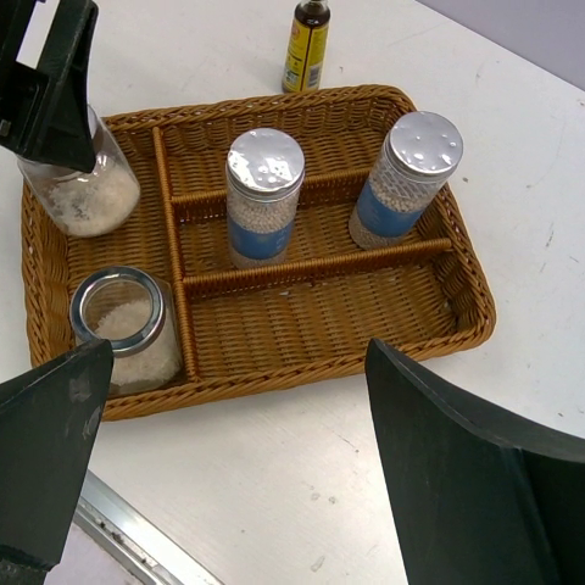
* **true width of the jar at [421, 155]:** 5.5 cm
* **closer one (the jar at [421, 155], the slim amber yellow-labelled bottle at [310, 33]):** The jar
